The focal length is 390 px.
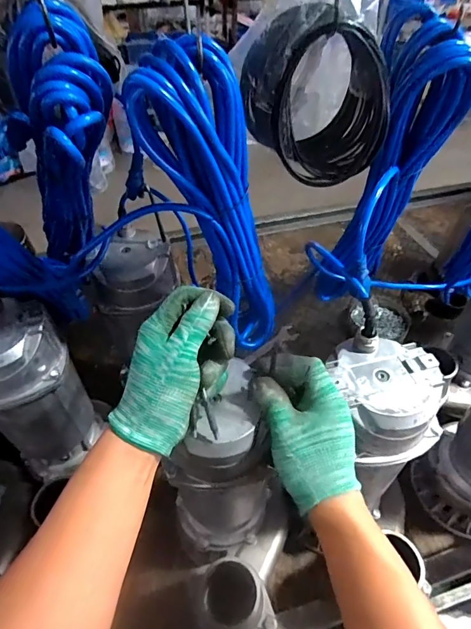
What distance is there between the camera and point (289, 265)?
3.735 feet

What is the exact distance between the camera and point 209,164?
0.339 m

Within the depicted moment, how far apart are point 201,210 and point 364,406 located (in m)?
0.250

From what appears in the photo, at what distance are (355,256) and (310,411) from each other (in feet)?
0.525

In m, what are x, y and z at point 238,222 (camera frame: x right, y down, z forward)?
(0.004, -0.094, 0.395)

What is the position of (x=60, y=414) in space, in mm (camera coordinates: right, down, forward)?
(-241, 138, 534)

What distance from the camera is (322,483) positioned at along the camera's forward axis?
1.055ft

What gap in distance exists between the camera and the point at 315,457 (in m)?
0.328

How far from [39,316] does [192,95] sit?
1.029ft

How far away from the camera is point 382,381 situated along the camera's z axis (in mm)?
402

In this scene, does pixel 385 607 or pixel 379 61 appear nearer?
pixel 385 607

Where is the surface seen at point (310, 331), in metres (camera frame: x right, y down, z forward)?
(0.185, 0.043, 0.962)

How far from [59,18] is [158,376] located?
0.274m

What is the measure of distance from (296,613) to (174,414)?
0.499m

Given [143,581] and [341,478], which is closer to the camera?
[341,478]

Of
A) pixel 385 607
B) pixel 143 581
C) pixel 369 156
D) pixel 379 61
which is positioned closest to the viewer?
pixel 385 607

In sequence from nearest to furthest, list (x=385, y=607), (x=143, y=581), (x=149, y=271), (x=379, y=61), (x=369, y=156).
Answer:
(x=385, y=607), (x=379, y=61), (x=369, y=156), (x=149, y=271), (x=143, y=581)

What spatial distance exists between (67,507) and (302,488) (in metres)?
0.184

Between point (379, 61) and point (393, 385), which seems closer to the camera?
point (379, 61)

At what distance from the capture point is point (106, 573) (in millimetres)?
284

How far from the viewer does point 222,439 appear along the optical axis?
14.10 inches

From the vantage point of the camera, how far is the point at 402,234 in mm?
1244

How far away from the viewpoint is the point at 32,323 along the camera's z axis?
462 millimetres
